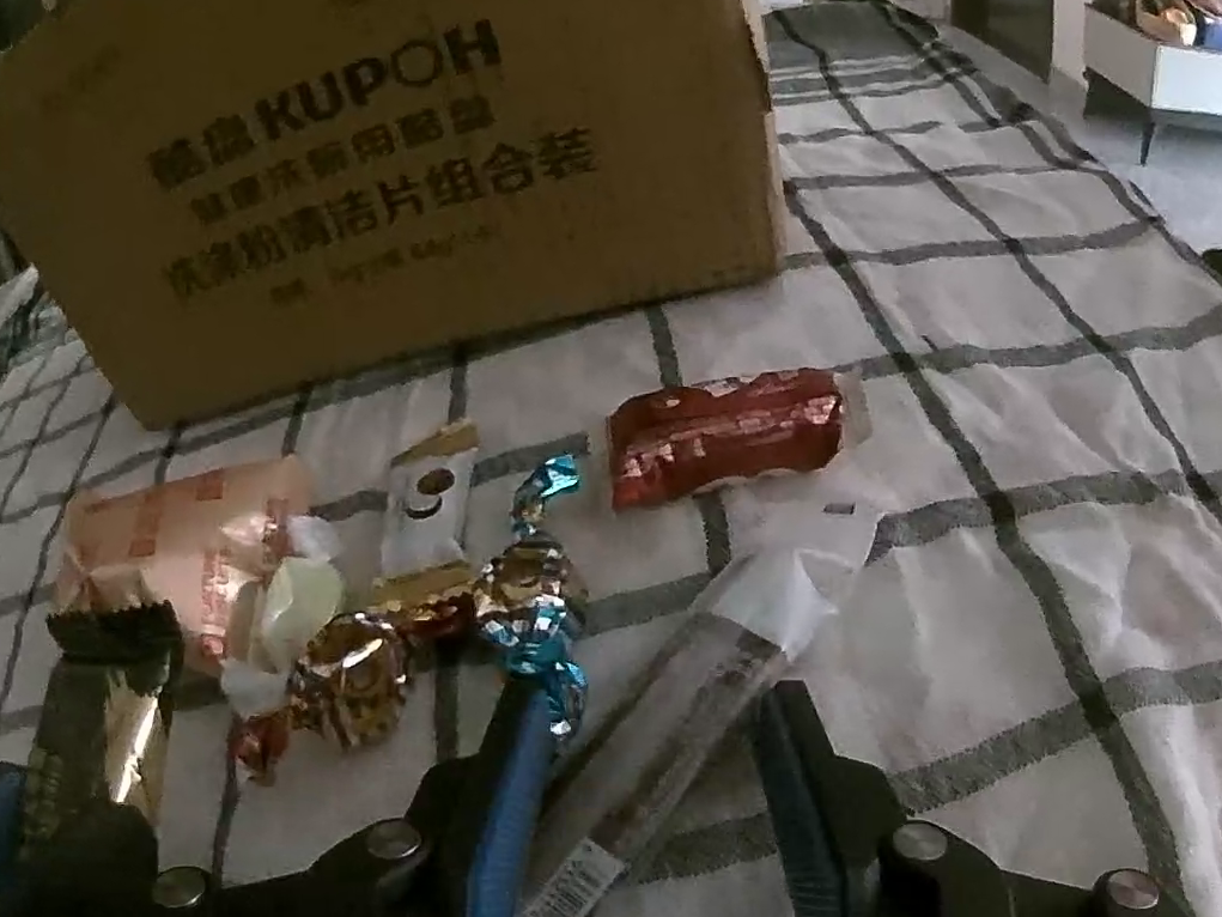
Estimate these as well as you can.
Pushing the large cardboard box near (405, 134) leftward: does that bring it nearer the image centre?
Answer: No
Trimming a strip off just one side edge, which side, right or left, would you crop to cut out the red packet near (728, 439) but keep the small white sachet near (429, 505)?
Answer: Right
